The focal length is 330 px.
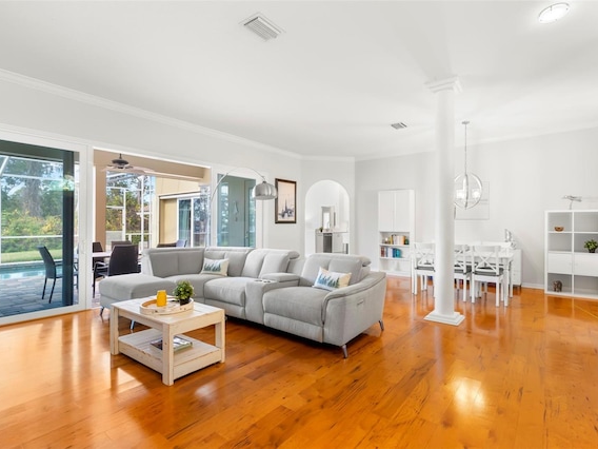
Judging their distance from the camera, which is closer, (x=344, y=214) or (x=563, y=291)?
(x=563, y=291)

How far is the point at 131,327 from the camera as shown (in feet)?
12.6

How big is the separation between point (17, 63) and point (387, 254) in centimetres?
676

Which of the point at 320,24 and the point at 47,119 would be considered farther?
the point at 47,119

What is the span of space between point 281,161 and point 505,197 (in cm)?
466

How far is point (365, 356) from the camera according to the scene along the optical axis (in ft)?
9.78

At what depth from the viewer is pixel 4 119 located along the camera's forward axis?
3944 millimetres

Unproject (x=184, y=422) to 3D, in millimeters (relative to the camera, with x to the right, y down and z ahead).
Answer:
(-701, 1218, 2056)

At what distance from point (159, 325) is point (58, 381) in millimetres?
844

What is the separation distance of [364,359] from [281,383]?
2.70ft

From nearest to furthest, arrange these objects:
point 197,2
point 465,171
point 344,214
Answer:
point 197,2 → point 465,171 → point 344,214

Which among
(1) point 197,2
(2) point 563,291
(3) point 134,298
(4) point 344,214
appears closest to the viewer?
(1) point 197,2

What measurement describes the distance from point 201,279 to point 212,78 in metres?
2.52

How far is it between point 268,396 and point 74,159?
13.5 ft

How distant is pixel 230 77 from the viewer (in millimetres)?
3884

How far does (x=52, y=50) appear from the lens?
339 cm

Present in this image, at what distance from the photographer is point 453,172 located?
3933mm

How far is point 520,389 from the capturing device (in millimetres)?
2351

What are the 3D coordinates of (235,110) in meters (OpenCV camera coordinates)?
(-0.95, -1.72, 4.98)

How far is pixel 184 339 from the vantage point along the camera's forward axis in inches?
119

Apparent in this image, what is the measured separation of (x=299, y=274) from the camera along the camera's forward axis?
13.8 feet

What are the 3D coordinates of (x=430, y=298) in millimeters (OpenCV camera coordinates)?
(2077, 1171, 5090)

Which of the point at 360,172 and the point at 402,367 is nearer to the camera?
the point at 402,367
